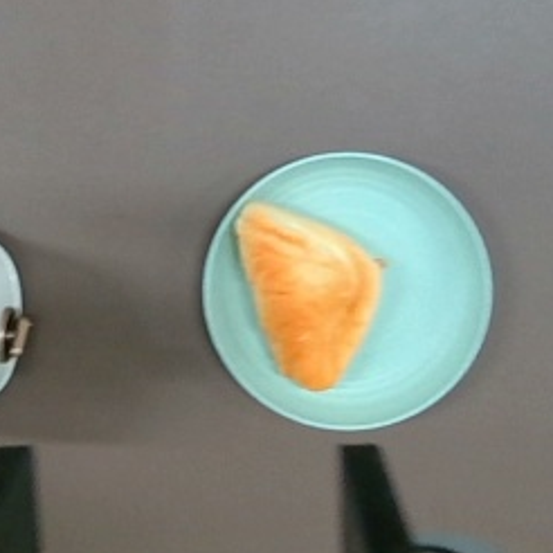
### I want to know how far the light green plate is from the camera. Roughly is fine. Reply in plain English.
Estimated at 62 cm.

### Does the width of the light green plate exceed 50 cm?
No

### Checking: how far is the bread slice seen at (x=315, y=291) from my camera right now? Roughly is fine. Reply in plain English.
59 cm or so.

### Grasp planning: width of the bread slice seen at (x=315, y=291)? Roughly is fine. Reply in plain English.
Probably around 10 cm.

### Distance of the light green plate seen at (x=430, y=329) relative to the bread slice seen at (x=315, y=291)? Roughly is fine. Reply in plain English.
~10 cm

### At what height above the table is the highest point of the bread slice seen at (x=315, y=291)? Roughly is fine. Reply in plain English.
It reaches 5 cm.

